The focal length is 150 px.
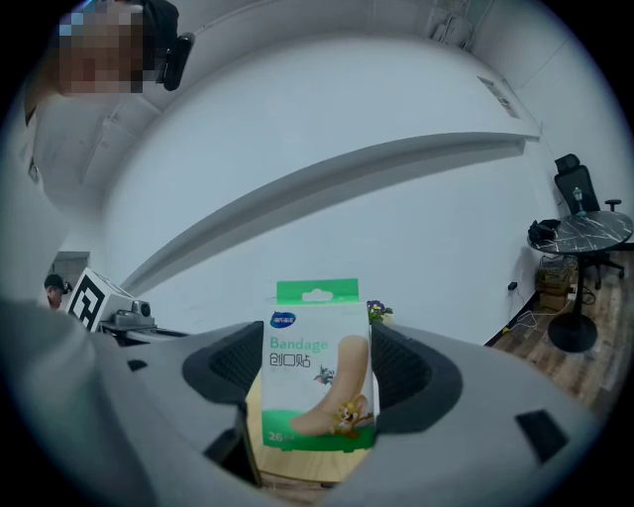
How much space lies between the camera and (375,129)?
1.781 ft

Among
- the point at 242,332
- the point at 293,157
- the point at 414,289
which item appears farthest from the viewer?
the point at 414,289

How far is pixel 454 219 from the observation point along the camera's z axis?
0.65 m

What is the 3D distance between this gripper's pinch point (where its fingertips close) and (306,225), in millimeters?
654

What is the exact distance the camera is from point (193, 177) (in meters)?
0.62

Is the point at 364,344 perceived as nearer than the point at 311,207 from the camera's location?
Yes

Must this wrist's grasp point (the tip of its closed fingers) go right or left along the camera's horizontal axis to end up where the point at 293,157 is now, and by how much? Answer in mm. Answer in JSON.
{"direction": "left", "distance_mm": 94}

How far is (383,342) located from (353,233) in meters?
0.67

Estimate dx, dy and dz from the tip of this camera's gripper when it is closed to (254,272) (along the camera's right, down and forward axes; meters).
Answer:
(-0.333, 0.063, 0.659)

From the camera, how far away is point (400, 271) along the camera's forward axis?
2.247ft

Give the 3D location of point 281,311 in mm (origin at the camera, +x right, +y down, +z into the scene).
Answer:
(-23, 39, 91)

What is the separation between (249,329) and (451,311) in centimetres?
102.9

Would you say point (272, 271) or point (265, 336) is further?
point (272, 271)

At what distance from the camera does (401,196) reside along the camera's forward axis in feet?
2.25

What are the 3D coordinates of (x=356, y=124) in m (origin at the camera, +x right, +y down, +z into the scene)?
(0.177, -0.582, 0.552)

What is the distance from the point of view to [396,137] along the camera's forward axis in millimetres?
532

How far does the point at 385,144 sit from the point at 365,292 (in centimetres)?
70.5

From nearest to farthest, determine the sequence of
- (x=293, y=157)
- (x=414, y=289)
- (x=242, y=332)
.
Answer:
1. (x=242, y=332)
2. (x=293, y=157)
3. (x=414, y=289)

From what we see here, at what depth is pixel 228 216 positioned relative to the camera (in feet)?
2.37

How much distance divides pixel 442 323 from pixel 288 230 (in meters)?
1.00

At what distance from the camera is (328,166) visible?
0.62m

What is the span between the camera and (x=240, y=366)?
0.200ft

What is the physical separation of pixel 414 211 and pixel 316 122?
2.128 ft

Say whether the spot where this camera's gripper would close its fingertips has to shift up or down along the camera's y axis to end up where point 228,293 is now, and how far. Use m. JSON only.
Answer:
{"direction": "down", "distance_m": 0.195}

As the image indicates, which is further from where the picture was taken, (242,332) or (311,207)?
(311,207)

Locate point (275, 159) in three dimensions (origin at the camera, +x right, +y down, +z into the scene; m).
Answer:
(-0.181, -0.399, 0.581)

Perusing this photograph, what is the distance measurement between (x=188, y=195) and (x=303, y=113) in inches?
28.52
